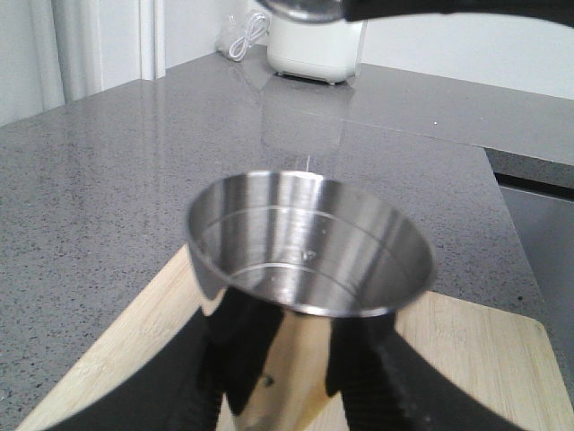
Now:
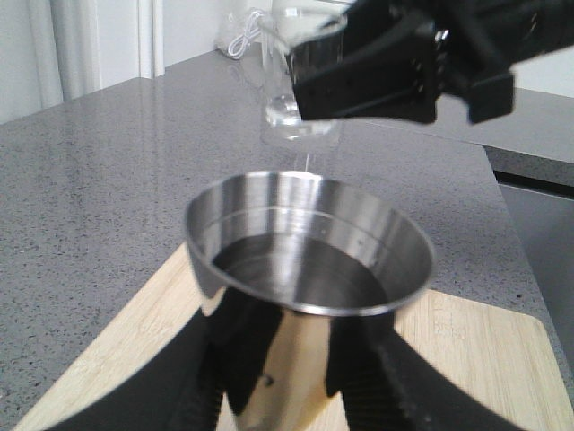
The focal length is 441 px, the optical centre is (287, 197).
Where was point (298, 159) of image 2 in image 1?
[299, 161]
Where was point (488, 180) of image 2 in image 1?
[489, 182]
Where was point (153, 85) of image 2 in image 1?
[154, 87]
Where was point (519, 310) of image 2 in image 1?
[520, 312]
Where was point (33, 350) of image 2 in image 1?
[35, 351]
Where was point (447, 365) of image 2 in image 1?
[448, 367]
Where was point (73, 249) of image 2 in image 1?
[75, 250]
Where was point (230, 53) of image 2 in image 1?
[230, 55]
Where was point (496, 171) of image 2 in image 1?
[497, 174]
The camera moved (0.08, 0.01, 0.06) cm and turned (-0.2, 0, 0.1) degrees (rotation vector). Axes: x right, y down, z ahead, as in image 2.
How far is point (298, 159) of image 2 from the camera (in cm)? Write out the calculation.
Same point in image 1: (299, 161)
Lens distortion: small
Without the rotation = (299, 161) rotated by (0.2, 0, -0.1) degrees = (299, 159)
Disparity in x = 299 − 298 = 1 px, too small to triangulate
Estimated depth ≈ 58.7 cm
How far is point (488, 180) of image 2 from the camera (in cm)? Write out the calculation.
Same point in image 1: (489, 182)
Lens distortion: small
Without the rotation = (489, 182) rotated by (0.2, 0, -0.1) degrees = (489, 180)
Disparity in x = 489 − 488 = 1 px, too small to triangulate
Estimated depth ≈ 60.9 cm
